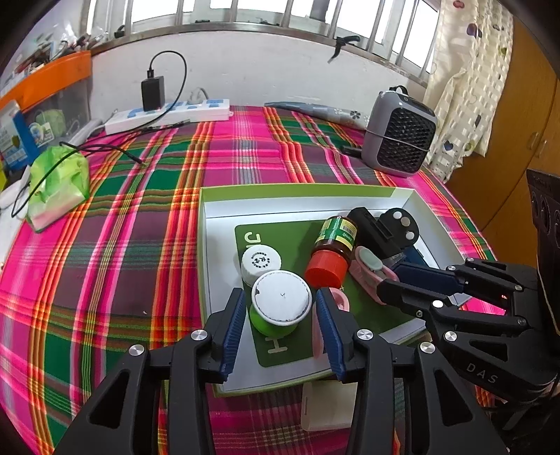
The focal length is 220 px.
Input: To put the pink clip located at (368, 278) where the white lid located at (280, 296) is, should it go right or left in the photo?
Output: left
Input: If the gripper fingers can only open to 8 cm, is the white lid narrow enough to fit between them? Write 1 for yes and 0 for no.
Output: 1
